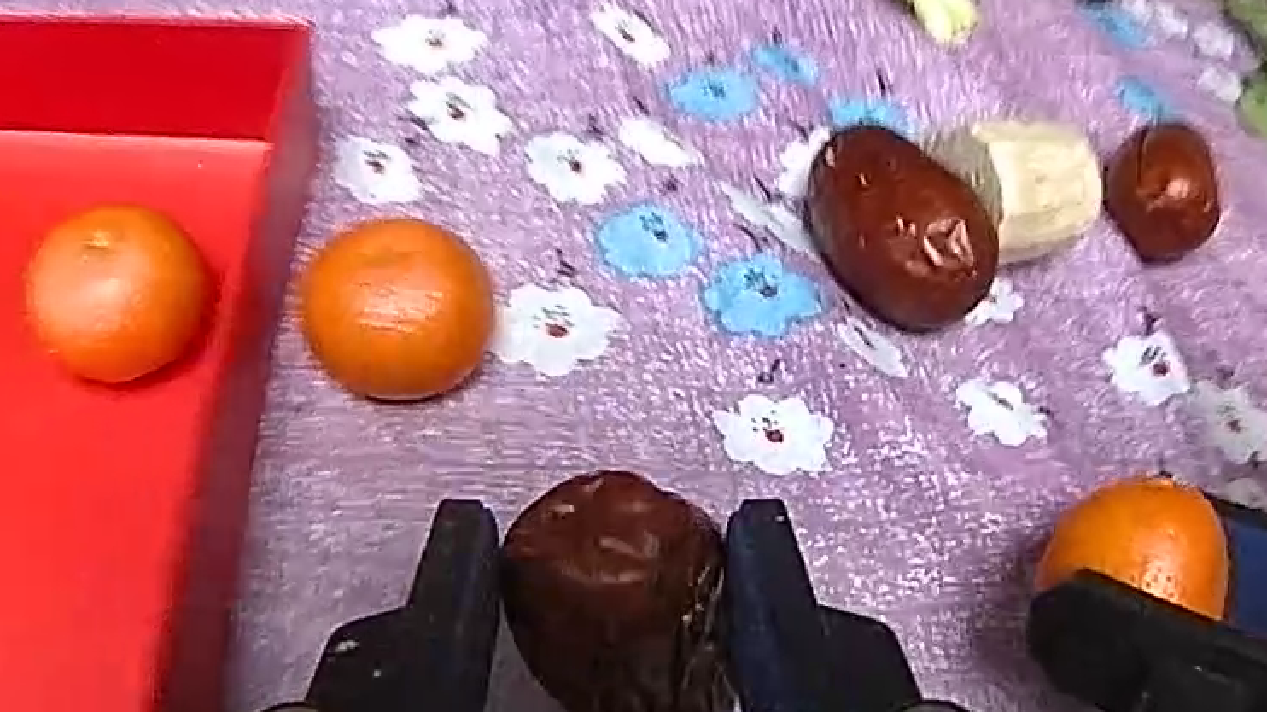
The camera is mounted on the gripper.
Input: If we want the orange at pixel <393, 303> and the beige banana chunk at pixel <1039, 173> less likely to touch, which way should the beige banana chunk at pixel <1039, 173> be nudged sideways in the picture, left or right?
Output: right
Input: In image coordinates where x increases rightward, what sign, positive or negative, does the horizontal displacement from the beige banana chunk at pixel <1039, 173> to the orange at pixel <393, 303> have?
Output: negative
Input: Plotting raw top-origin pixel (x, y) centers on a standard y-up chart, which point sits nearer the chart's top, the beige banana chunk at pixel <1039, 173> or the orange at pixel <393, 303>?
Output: the orange
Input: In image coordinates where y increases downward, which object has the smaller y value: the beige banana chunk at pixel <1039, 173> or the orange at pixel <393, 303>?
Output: the beige banana chunk
